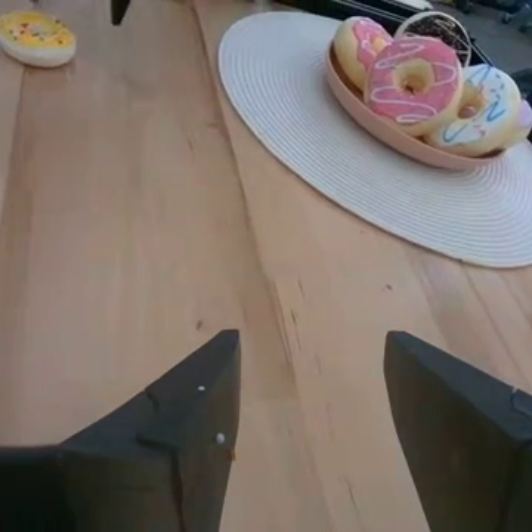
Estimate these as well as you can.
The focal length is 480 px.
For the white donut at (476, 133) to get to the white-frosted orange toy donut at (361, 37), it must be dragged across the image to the left.
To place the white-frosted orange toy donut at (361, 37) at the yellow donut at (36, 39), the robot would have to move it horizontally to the left in the image.
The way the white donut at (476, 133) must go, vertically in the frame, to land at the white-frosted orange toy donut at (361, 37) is up.
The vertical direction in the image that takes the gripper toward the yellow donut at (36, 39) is up.
